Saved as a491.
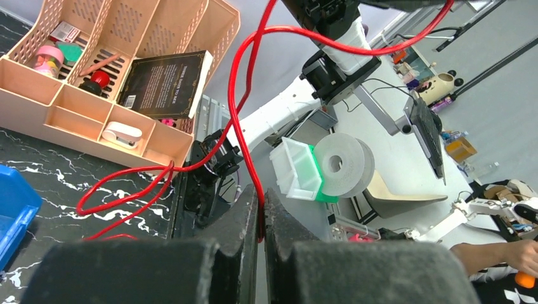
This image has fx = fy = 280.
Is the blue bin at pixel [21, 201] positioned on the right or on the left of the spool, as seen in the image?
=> left
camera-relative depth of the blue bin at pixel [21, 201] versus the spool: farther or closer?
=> closer
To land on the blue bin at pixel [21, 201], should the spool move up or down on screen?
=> down
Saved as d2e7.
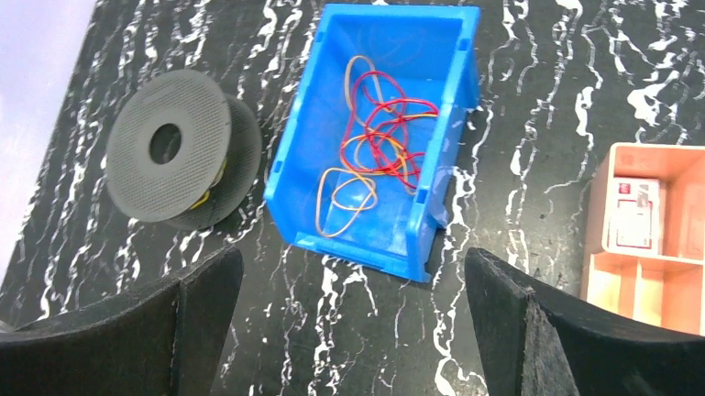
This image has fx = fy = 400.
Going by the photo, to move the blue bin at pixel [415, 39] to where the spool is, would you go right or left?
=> left
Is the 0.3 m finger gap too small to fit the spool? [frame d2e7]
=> Nope.
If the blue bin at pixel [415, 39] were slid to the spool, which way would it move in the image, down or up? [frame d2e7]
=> down
